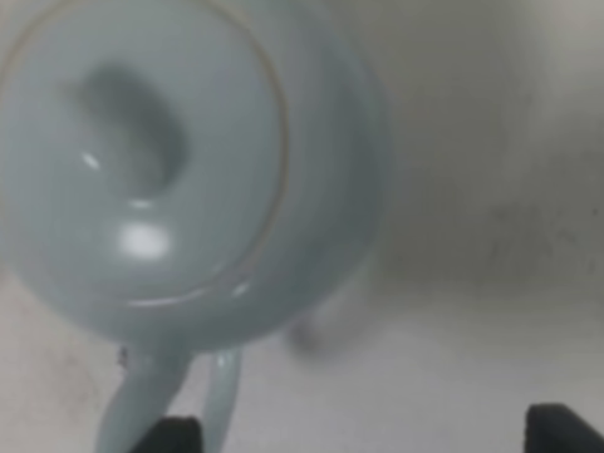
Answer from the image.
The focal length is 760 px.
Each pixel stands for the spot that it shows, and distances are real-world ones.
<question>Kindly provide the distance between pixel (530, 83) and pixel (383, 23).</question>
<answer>Approximately 3.5 cm.</answer>
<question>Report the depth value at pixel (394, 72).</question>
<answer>Approximately 17.5 cm.</answer>
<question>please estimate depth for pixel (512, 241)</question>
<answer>Approximately 16.9 cm.</answer>
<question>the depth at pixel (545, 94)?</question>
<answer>Approximately 16.8 cm.</answer>
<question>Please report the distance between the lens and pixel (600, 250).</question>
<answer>Approximately 16.6 cm.</answer>
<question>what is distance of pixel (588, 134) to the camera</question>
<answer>Approximately 16.6 cm.</answer>
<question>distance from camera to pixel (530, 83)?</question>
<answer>Approximately 16.8 cm.</answer>
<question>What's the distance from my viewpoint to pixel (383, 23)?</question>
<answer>Approximately 17.5 cm.</answer>
